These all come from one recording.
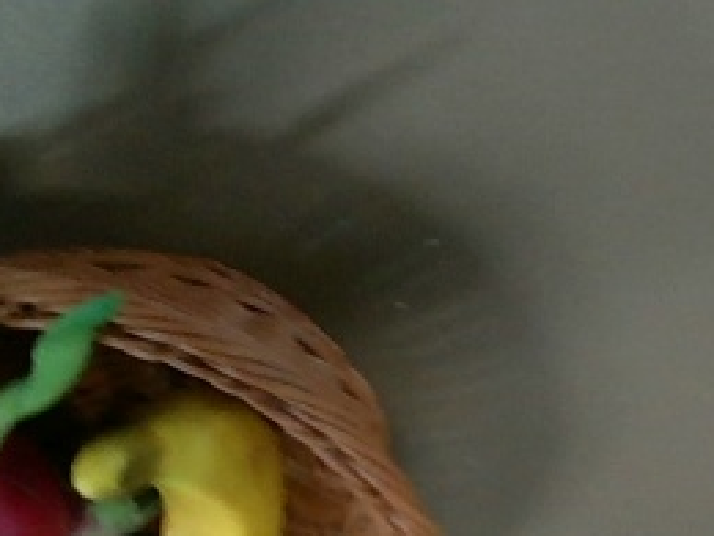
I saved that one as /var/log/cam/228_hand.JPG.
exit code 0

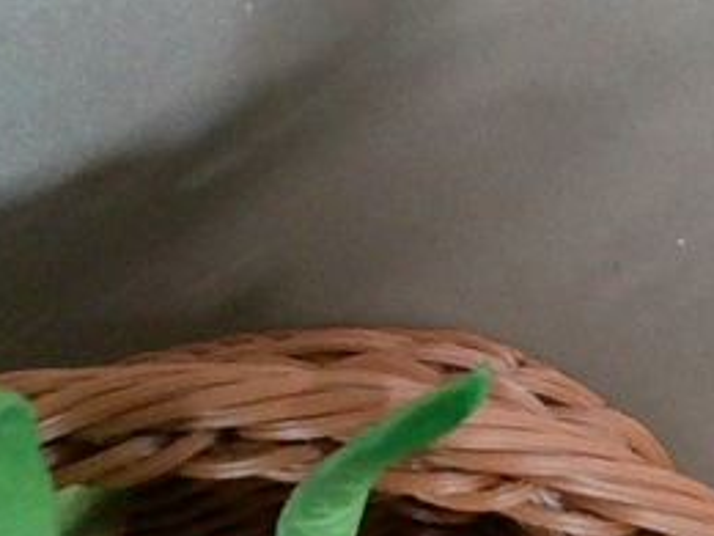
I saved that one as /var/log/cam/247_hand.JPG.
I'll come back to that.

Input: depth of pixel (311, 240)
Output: 20.9 cm
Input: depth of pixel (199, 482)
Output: 22.0 cm
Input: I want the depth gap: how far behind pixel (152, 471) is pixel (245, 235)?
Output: 5.7 cm
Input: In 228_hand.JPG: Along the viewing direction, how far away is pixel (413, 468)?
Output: 41.5 cm
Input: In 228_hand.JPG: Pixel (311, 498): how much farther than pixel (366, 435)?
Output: 9.7 cm
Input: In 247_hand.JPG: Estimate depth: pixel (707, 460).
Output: 23.0 cm
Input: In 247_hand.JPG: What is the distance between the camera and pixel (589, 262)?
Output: 20.7 cm
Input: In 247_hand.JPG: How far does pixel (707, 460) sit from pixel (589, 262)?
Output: 6.0 cm
